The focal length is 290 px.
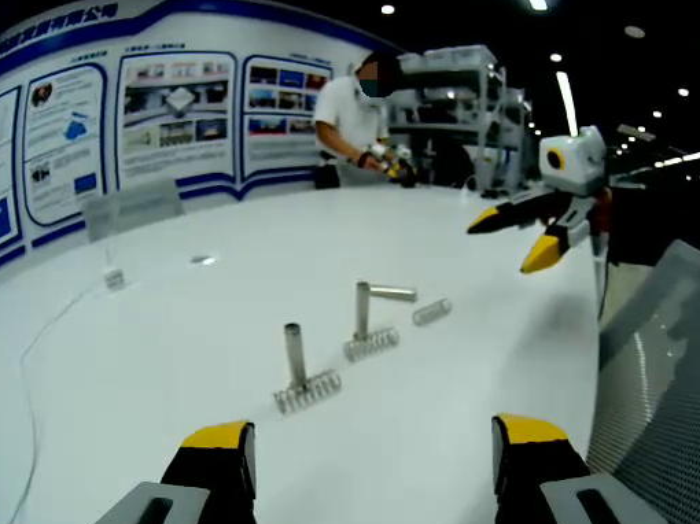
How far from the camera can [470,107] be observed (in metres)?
2.469

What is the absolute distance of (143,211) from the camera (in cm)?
87.9

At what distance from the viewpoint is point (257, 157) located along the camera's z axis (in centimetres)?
225.5

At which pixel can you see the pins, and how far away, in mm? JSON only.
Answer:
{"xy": [294, 353], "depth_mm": 196}

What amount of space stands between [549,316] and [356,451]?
0.303 metres

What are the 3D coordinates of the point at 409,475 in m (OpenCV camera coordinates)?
(0.035, 0.129, 0.140)

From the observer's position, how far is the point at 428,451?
0.155 metres

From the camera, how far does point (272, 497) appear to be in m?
0.124

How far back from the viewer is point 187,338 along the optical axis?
27.0 cm

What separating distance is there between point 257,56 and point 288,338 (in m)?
2.555

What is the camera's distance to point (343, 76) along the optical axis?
255.9 cm

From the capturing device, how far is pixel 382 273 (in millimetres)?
431

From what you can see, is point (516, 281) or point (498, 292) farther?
point (516, 281)

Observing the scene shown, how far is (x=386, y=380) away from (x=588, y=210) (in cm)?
26.5

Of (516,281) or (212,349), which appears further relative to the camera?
(516,281)

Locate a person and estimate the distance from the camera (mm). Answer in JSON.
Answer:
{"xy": [354, 104], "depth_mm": 1312}

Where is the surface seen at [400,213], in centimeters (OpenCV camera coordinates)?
(14.9, -14.7, 85.6)

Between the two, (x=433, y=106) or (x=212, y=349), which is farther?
(x=433, y=106)

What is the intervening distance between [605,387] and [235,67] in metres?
2.628
